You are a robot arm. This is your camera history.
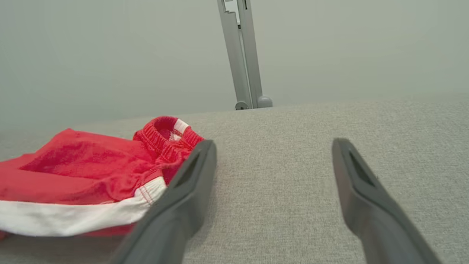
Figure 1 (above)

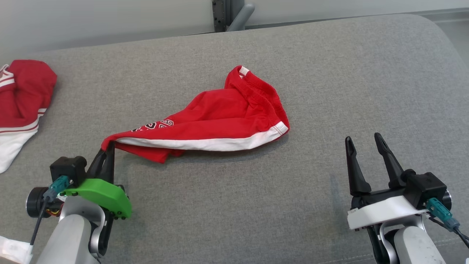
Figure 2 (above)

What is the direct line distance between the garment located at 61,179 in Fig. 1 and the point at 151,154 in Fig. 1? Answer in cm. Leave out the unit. 8.2
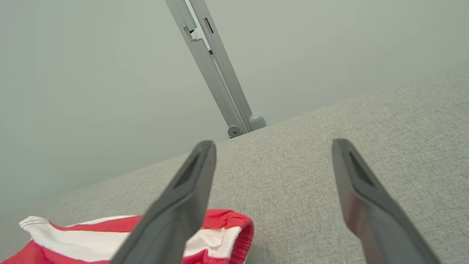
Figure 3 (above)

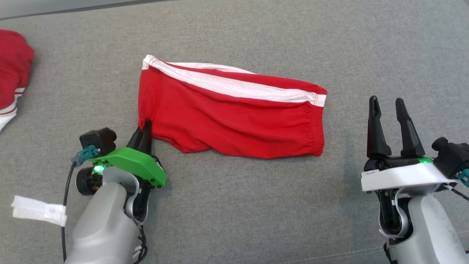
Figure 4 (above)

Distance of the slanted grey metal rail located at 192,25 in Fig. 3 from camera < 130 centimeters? yes
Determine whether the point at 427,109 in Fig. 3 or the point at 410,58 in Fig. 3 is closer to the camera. point at 427,109 in Fig. 3
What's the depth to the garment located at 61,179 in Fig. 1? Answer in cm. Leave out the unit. 25.3
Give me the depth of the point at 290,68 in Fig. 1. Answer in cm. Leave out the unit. 73.5
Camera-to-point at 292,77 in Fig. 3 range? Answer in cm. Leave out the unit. 69.7
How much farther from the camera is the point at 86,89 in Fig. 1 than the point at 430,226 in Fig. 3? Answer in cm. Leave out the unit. 65.5
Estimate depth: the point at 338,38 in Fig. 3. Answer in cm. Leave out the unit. 64.4
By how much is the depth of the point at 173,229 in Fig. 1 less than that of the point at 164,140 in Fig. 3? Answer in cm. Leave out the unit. 71.9
